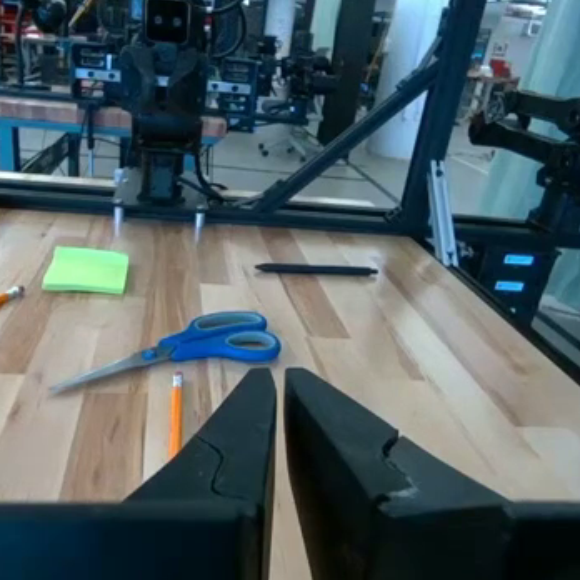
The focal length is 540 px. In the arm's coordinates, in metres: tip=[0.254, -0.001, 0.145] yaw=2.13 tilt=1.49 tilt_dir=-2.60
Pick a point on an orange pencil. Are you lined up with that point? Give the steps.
Orange pencil: pixel (14, 294)
Going straight down, the gripper lands: below the picture
Error right in the picture ≈ -0.198 m
Error up in the picture ≈ 0.355 m
Picture right, in the arm's axes = (cos(yaw), sin(yaw)) = (cos(2.13), sin(2.13)) = (-0.531, 0.848)
Picture up, in the arm's axes = (-sin(yaw), cos(yaw)) = (-0.848, -0.531)
Move = error right × picture right + error up × picture up = -0.198 × (-0.531, 0.848) + 0.355 × (-0.848, -0.531) = (-0.196, -0.356) m
New position = tip + move = (0.254, -0.001) + (-0.196, -0.356) = (0.058, -0.357) m
Length of the move = √((-0.196)² + (-0.356)²) = 0.406 m
Lined up (within 0.02 m)? 0.406 ≥ 0.02, so no
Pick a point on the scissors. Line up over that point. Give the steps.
Scissors: pixel (225, 335)
Going straight down, the gripper lands: below the picture
Error right in the picture ≈ -0.005 m
Error up in the picture ≈ 0.305 m
Picture right, in the arm's axes = (cos(yaw), sin(yaw)) = (cos(2.13), sin(2.13)) = (-0.531, 0.848)
Picture up, in the arm's axes = (-sin(yaw), cos(yaw)) = (-0.848, -0.531)
Move = error right × picture right + error up × picture up = -0.005 × (-0.531, 0.848) + 0.305 × (-0.848, -0.531) = (-0.256, -0.166) m
New position = tip + move = (0.254, -0.001) + (-0.256, -0.166) = (-0.002, -0.167) m
Length of the move = √((-0.256)² + (-0.166)²) = 0.305 m
Lined up already (within 0.02 m)? 0.305 ≥ 0.02, so no
